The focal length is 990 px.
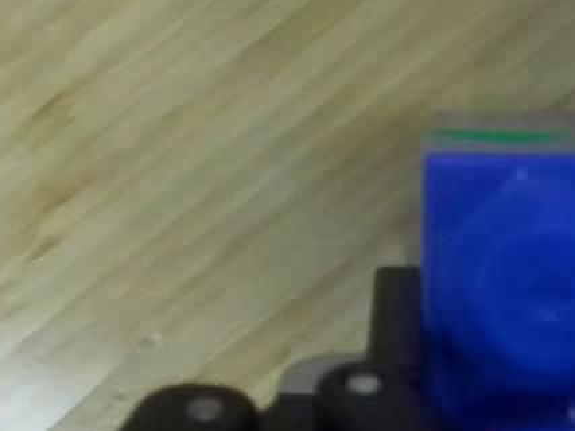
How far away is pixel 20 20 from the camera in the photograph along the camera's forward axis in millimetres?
280

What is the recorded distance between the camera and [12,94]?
11.21 inches

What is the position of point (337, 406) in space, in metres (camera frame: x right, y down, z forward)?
(0.006, 0.023, 0.118)

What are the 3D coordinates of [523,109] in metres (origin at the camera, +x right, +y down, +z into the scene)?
(0.065, -0.029, 0.268)

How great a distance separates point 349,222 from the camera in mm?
282

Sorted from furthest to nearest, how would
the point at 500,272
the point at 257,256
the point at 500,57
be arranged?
the point at 257,256
the point at 500,57
the point at 500,272

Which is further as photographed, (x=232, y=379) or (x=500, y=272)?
(x=232, y=379)

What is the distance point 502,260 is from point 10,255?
20.6 centimetres

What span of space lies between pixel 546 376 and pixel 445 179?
0.099 ft

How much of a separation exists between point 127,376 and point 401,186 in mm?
98

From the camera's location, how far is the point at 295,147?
0.914 ft

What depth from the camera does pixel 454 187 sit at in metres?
0.131

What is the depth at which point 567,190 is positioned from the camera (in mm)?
120

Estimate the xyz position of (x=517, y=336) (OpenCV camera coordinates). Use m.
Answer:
(0.028, 0.015, 0.117)

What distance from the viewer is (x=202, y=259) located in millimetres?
290

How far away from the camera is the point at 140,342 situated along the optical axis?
0.298 meters

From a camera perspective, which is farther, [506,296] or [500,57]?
[500,57]

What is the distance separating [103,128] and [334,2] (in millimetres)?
73

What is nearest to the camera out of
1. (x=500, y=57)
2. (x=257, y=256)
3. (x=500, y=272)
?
(x=500, y=272)

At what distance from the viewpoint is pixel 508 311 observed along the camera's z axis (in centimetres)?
11.7

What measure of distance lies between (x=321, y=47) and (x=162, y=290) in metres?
0.084

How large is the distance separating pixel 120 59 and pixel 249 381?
0.325 ft

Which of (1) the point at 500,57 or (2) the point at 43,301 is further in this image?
(2) the point at 43,301
